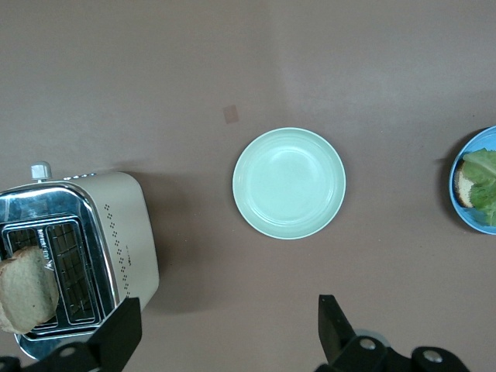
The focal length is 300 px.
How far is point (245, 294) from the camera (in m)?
0.59
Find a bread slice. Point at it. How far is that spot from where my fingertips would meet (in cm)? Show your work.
Where the fingertips would meet: pixel (231, 302), depth ≈ 16.4 cm
Bread slice: pixel (27, 288), depth ≈ 38.6 cm
Ahead = object depth - fingertip depth = 38.6 - 16.4 = 22.2 cm
Right of the fingertips ≈ -27.9 cm
Down from the fingertips ≈ 6.7 cm
Total distance = sqrt(ahead^2 + right^2 + down^2) = sqrt(22.2^2 + (-27.9)^2 + 6.7^2) = 36.3 cm
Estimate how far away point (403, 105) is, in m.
0.53
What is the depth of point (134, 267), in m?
0.46
